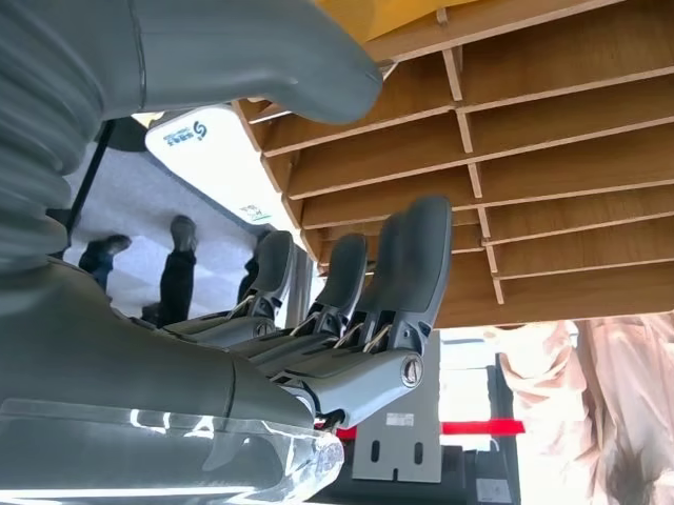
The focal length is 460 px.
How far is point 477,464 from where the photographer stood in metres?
1.13

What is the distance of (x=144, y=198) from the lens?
1989 millimetres

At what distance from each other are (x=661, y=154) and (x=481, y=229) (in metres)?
0.09

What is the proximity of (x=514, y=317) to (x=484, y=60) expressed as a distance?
0.15m

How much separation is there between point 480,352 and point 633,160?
3861mm

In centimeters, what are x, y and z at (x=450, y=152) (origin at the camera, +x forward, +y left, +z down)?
(21.6, -5.5, -4.9)

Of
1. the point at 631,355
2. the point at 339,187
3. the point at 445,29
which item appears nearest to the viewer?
the point at 445,29

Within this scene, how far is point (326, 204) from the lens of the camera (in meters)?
0.26

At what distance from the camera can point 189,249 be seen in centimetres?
216.9

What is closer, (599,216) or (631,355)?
(599,216)

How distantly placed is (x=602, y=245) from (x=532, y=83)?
0.345 ft

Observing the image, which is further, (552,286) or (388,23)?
(552,286)

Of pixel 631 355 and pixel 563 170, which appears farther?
pixel 631 355

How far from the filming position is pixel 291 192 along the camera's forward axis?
9.94 inches

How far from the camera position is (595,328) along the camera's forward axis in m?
0.71

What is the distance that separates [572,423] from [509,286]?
539mm

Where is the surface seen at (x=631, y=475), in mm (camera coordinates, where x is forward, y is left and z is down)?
(643, -446, 338)

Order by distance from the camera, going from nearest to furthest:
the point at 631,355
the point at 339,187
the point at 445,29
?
the point at 445,29
the point at 339,187
the point at 631,355

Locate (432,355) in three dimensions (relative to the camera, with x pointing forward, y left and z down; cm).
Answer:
(117.6, -25.2, 27.1)

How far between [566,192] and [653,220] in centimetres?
6.4

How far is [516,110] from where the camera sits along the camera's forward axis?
0.21m

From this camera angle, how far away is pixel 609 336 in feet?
2.28

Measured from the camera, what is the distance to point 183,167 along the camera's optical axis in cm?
34.1
